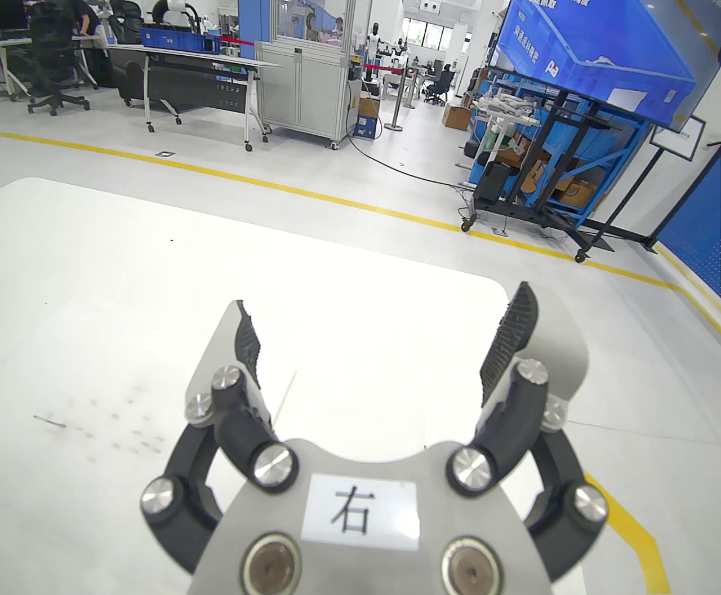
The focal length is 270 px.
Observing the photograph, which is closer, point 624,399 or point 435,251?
point 624,399

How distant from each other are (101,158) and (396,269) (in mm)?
3004

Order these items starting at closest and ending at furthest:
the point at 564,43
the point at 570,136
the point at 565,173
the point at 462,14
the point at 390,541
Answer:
the point at 390,541 < the point at 564,43 < the point at 570,136 < the point at 565,173 < the point at 462,14

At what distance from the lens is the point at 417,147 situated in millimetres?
3696

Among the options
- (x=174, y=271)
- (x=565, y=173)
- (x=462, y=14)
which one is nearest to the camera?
(x=174, y=271)

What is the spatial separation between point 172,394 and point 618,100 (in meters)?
2.53

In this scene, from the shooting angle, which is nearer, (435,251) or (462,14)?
(435,251)

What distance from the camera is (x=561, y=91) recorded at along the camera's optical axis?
5.656ft

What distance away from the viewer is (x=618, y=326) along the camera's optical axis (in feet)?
5.06

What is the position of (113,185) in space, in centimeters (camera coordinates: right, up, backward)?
(-184.2, 70.4, -187.5)

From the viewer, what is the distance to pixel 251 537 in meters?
0.05

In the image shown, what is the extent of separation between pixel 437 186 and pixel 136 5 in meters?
4.45

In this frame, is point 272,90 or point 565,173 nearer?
point 565,173

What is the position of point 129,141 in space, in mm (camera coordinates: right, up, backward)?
(-2235, 1332, -2425)

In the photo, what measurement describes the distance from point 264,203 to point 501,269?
1.74 m

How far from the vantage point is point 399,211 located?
7.396 feet

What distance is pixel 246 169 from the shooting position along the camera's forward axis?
7.801ft

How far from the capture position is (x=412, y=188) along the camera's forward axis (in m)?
2.62

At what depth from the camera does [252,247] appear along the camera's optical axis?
43.5cm

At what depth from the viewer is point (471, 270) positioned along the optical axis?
1745mm

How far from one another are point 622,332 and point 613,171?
1545mm

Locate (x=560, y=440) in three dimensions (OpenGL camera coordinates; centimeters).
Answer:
(5.6, -4.5, -7.2)

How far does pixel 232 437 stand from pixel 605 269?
9.012 ft
